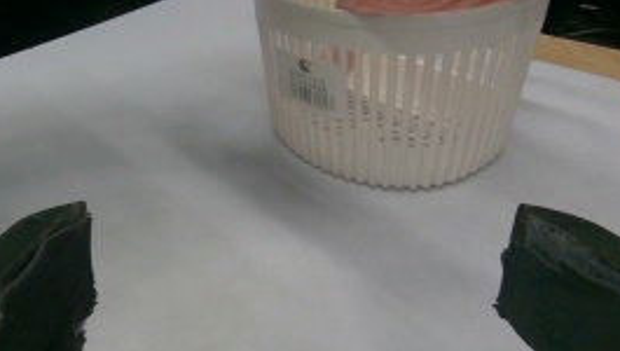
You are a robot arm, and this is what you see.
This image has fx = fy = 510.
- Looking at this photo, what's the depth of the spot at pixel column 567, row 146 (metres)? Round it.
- 0.32 m
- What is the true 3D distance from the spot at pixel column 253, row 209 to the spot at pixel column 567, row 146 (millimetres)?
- 189 mm
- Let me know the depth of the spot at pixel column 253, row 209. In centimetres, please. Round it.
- 28 cm
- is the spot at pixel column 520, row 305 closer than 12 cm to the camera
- Yes
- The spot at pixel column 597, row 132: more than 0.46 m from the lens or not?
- No
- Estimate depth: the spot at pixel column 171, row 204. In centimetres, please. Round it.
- 29 cm
